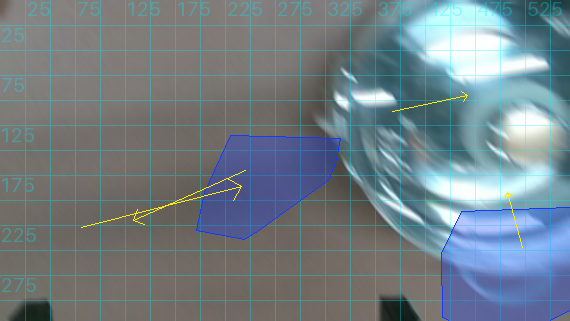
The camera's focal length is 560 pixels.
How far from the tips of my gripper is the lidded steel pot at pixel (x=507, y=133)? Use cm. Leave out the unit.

28.3

